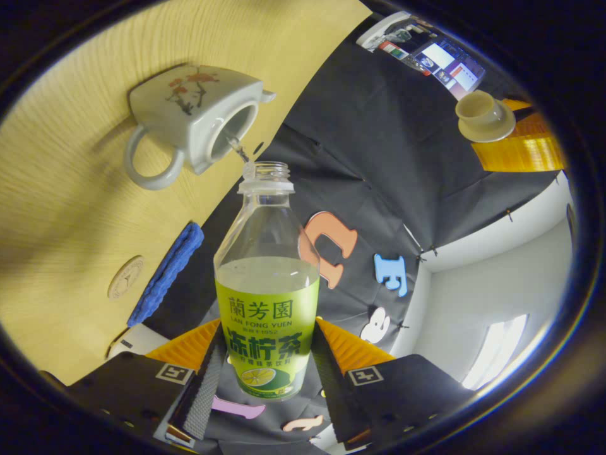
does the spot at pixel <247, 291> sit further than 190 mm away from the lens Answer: no
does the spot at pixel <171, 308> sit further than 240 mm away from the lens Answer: yes
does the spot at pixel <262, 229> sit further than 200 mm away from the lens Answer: no
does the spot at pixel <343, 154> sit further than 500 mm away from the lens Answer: yes
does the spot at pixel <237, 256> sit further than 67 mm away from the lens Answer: yes
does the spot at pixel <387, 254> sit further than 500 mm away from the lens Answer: yes
